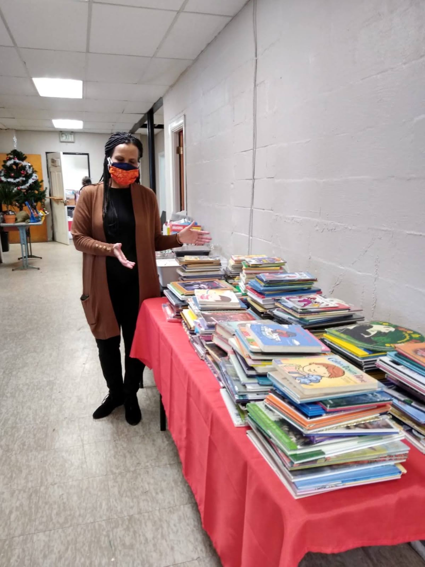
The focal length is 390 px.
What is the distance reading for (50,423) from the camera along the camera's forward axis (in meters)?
2.26

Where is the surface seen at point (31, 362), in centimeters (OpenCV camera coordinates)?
(-143, 63, 307)

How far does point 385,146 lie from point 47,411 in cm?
231

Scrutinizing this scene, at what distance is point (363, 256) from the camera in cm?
168

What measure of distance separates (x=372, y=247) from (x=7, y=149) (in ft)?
33.3

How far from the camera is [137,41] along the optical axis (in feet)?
11.7

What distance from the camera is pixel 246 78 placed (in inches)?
109

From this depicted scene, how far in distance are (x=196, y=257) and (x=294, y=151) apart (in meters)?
0.82

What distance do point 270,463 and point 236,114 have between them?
8.76 feet

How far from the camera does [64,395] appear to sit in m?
2.57

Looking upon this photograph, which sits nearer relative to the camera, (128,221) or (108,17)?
(128,221)

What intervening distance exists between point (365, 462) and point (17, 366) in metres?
2.84

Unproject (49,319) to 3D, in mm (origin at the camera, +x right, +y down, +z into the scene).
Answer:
(-1734, 379, 4141)

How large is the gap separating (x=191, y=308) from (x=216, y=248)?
75.7 inches

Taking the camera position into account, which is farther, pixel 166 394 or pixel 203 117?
pixel 203 117

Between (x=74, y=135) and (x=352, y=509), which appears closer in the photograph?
(x=352, y=509)

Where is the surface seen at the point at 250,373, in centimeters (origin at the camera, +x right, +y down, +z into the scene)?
(10, 25, 107)

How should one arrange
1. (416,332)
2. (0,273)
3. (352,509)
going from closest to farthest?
(352,509), (416,332), (0,273)

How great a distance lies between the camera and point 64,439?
2.10m

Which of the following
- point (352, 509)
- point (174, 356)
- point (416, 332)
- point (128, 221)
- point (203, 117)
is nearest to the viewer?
point (352, 509)

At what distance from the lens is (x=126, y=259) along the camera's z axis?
198cm

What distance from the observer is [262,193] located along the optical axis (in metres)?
2.62

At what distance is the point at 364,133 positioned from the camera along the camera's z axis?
162 cm
